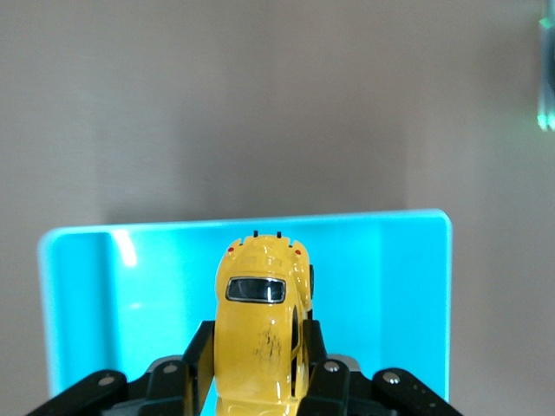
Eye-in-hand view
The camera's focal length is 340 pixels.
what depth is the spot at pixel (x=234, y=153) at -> 13.7 inches.
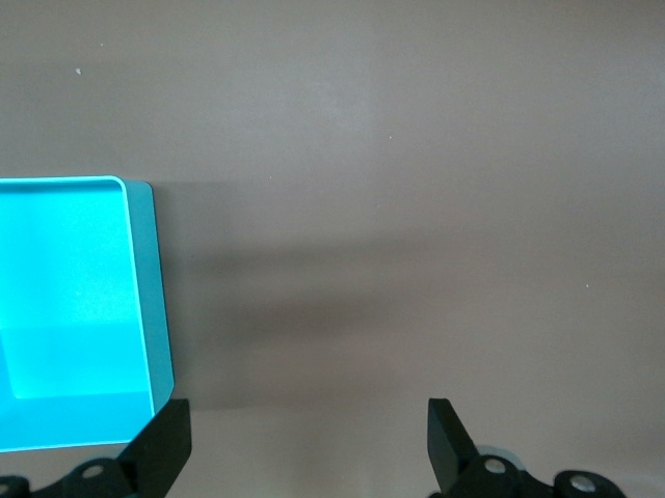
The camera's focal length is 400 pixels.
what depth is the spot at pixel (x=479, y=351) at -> 24.3 inches.
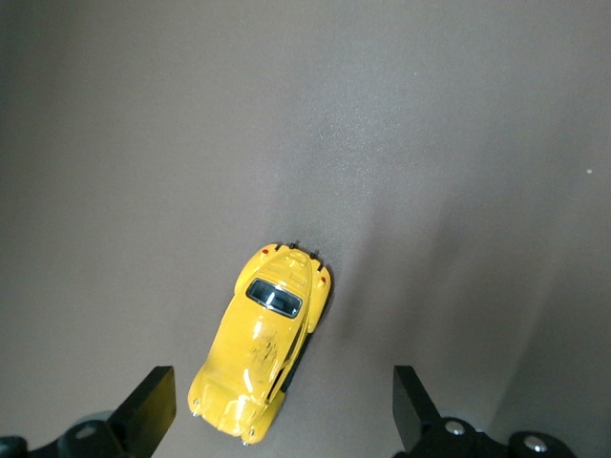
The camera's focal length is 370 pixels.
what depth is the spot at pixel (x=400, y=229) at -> 7.6 inches.
